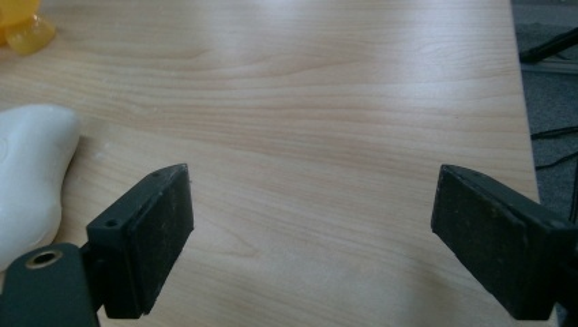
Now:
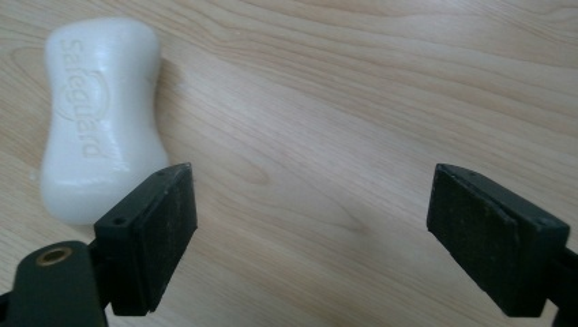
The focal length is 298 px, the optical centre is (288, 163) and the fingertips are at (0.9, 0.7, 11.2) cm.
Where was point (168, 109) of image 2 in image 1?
[82, 174]
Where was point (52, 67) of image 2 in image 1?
out of view
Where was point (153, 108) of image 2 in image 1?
[62, 170]
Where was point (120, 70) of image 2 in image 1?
[27, 136]
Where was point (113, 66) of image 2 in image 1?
[21, 133]
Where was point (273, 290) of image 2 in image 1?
out of view
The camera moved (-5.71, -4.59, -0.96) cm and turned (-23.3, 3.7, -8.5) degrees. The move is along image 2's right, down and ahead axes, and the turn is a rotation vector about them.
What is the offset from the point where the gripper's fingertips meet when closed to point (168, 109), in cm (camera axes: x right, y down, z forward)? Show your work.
Same point in image 1: (82, 174)
Lens distortion: small
Without the rotation = (82, 174) rotated by (23.3, -3.7, 8.5) degrees = (40, 7)
Disparity in x = 40 - 168 = -128 px
Pixels from centre = 40 - 288 = -248 px
Depth = (focal length × move right - pixels from centre × move ahead) / disparity = (298 × (-5.71) - (-248) × (-0.96)) / (-128) = (-1701.58 - 238.08) / (-128) = -1939.66 / (-128) = 15.2 cm
Right of the camera = (x - centre x) × depth / focal length = (168 - 288) × 15.2 / 298 = -6.1 cm
Down from the camera = (y - centre y) × depth / focal length = (109 - 163) × 15.2 / 298 = -2.8 cm
From the fingertips = (right, down, depth) - fingertips = (-6.1, -2.8, 15.2) - (0.9, 0.7, 11.2) = (-7.0, -3.5, 4.0) cm
Is that point where the fingertips would close? no
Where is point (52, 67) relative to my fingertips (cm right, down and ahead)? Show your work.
Same point in image 1: out of view, so can't triangulate
Depth by eye ≈ 12.3 cm
Right of the camera ≈ -9.9 cm
Down from the camera ≈ -4.0 cm
From the fingertips = (right, down, depth) - fingertips = (-9.9, -4.0, 12.3) - (0.9, 0.7, 11.2) = (-10.8, -4.7, 1.1) cm
Is that point where the fingertips would close? no
